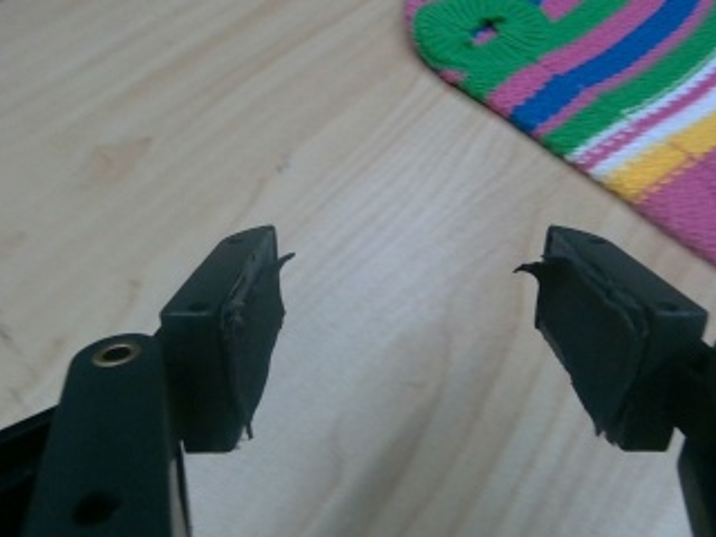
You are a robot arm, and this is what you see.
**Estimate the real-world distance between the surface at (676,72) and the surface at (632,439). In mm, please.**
About 197 millimetres.

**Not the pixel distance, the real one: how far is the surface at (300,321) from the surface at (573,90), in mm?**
About 153 millimetres.

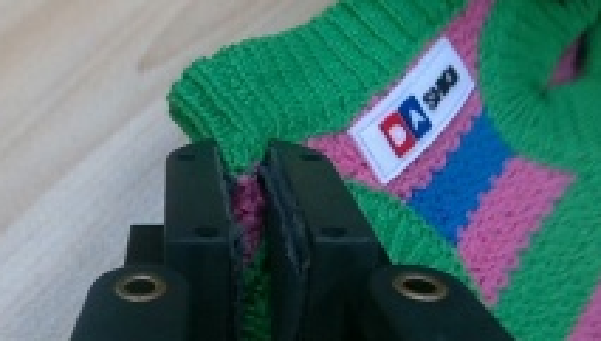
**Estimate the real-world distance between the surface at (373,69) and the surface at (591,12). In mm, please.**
About 71 millimetres.

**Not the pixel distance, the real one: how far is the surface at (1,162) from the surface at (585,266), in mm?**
About 137 millimetres.

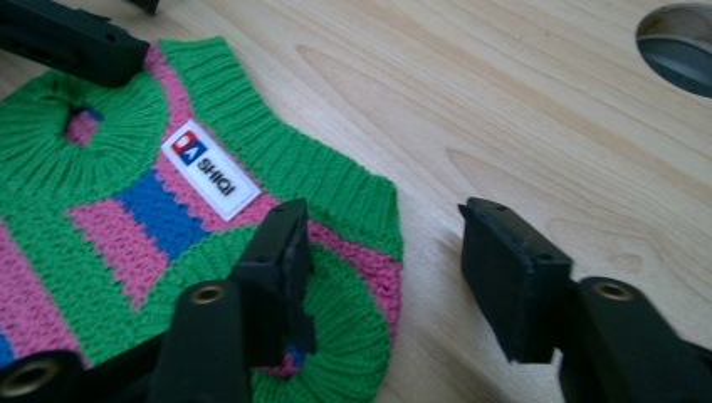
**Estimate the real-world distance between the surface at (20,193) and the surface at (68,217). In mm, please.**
About 19 millimetres.

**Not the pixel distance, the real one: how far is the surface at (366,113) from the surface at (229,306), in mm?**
About 95 millimetres.

